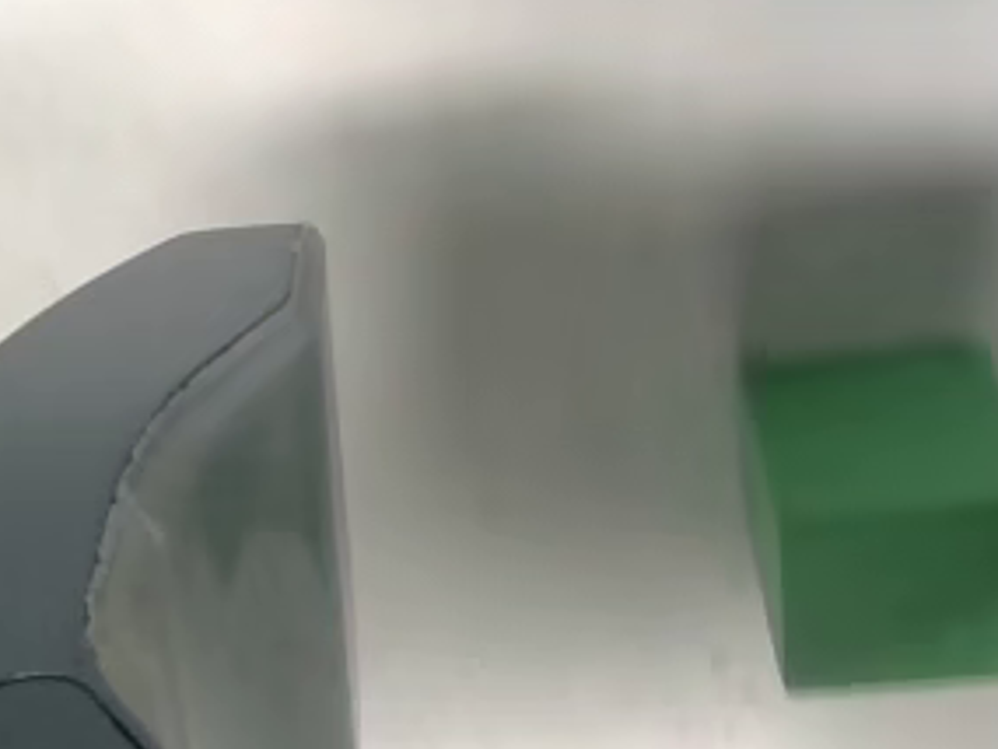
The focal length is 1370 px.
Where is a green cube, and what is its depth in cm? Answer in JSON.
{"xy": [898, 516], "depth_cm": 20.4}
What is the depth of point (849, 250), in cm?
21.9
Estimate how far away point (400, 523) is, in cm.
26.4
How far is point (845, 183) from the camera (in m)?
0.213
